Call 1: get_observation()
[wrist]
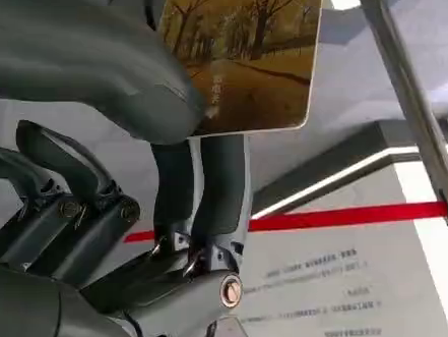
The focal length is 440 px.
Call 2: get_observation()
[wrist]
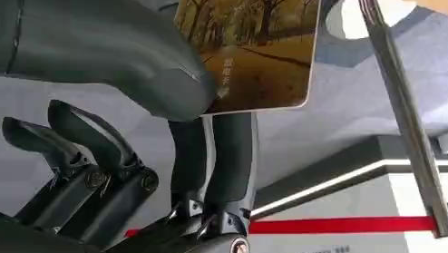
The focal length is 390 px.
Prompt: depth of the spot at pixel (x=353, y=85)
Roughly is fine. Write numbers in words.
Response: two hundred twenty-nine centimetres

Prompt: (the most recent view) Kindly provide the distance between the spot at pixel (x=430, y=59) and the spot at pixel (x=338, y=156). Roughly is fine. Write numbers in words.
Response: one hundred forty-eight centimetres

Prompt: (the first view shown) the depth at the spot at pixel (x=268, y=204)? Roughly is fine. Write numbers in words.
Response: four hundred thirty-two centimetres

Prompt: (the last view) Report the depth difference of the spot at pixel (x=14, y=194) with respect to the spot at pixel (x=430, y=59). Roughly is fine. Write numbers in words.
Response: one hundred six centimetres

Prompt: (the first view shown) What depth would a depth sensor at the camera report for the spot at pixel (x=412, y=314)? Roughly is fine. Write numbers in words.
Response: three hundred two centimetres

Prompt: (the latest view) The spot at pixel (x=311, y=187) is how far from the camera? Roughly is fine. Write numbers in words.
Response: three hundred seventy-six centimetres

